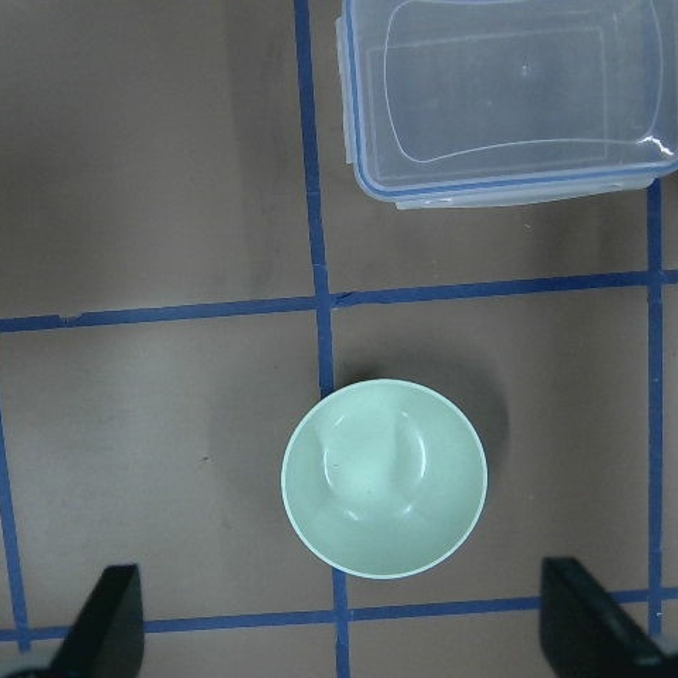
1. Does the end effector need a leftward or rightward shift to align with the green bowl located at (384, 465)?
right
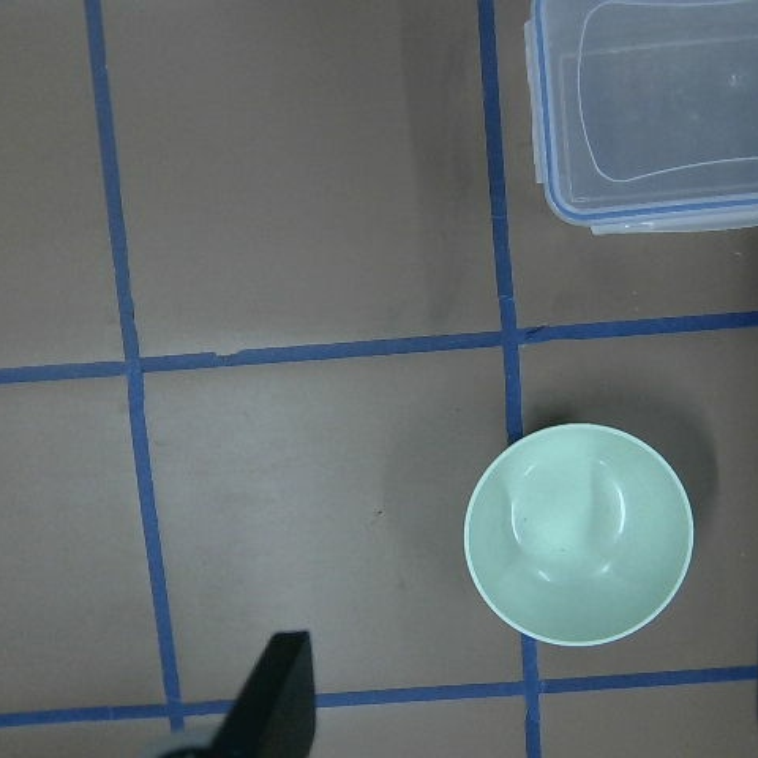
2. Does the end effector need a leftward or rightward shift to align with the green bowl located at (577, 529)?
right
